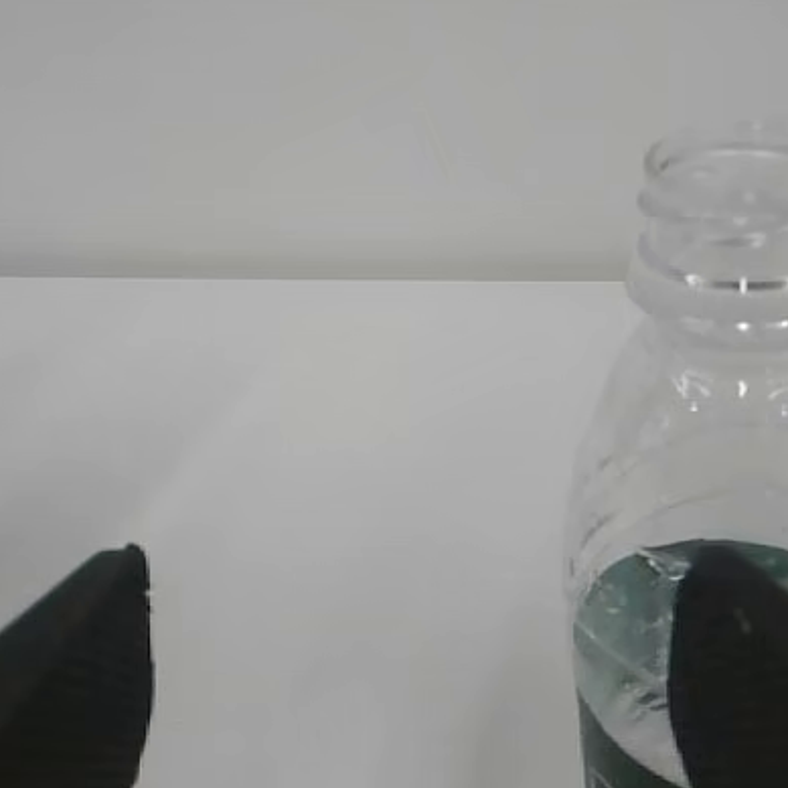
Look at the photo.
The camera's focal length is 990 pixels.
(1) Sideways, where's the bottle compared to the fingertips? Tell me briefly.
Solution: Estimate: 126mm right.
(2) What is the forward (approach-axis) distance from the jaw tips to the bottle? Tell me briefly.
Solution: Approximately 212mm.
